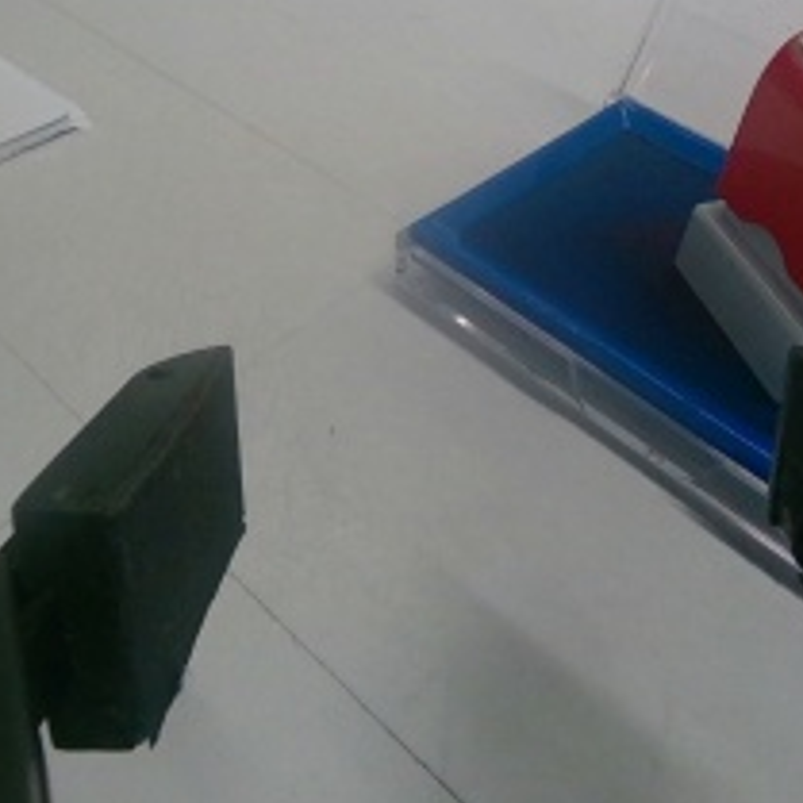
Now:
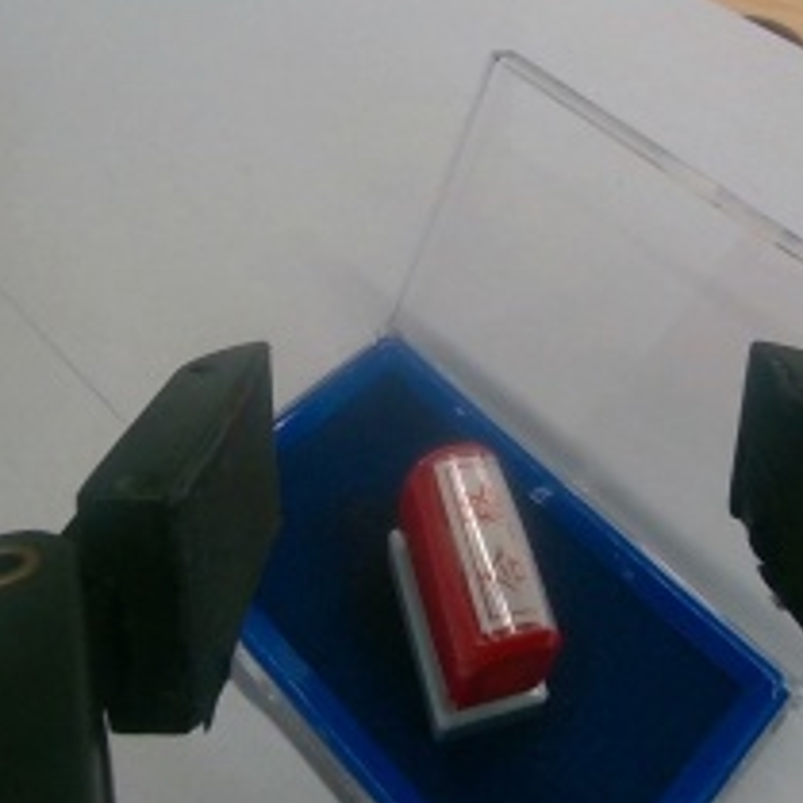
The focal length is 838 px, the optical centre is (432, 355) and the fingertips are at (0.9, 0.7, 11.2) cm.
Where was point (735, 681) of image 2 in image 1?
out of view
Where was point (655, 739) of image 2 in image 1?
out of view
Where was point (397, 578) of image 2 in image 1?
[710, 250]
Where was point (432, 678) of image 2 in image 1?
[786, 305]
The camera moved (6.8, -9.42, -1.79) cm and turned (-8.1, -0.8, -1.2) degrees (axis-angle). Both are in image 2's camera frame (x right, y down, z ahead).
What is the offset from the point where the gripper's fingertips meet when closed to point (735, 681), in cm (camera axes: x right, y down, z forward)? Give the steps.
In image 1: out of view, so can't triangulate
Estimated depth: about 18.7 cm
Right of the camera = (x - centre x) * depth / focal length = (735 - 432) * 18.7 / 838 = 6.8 cm
Down from the camera = (y - centre y) * depth / focal length = (681 - 355) * 18.7 / 838 = 7.3 cm
Offset = (right, down, depth) - fingertips = (6.8, 7.3, 18.7) - (0.9, 0.7, 11.2) = (5.9, 6.6, 7.5) cm
Between the fingers? no
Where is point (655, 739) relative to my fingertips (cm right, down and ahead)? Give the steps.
In image 1: out of view, so can't triangulate
Estimated depth: about 18.1 cm
Right of the camera = (x - centre x) * depth / focal length = (655 - 432) * 18.1 / 838 = 4.8 cm
Down from the camera = (y - centre y) * depth / focal length = (739 - 355) * 18.1 / 838 = 8.3 cm
Offset = (right, down, depth) - fingertips = (4.8, 8.3, 18.1) - (0.9, 0.7, 11.2) = (3.9, 7.6, 6.9) cm
Between the fingers? no
